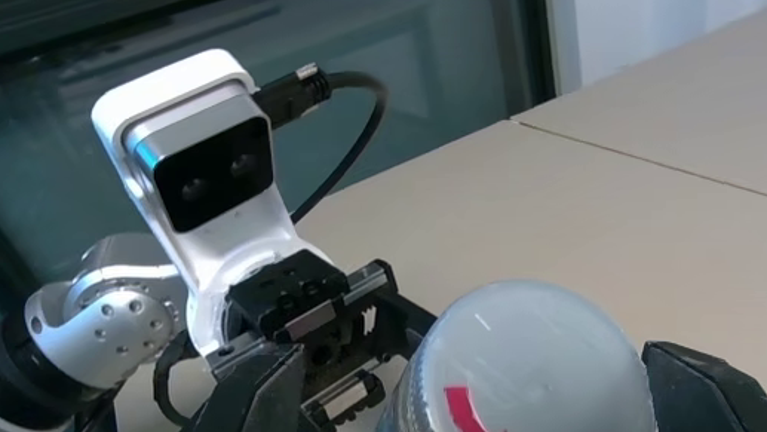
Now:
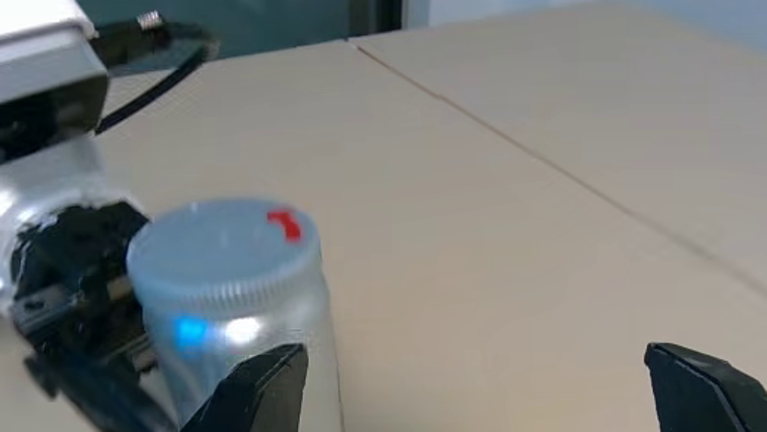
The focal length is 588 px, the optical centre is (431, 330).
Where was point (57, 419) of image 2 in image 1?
out of view
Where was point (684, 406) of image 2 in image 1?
on the gripper
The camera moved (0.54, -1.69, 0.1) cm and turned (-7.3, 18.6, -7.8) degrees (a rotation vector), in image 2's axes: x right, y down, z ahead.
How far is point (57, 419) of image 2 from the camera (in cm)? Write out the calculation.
Match in image 1: out of view, so can't triangulate
Depth ≈ 36.4 cm
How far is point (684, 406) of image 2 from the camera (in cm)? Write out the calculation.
Match in image 1: it moves with the camera, so can't triangulate
Depth ≈ 10.9 cm
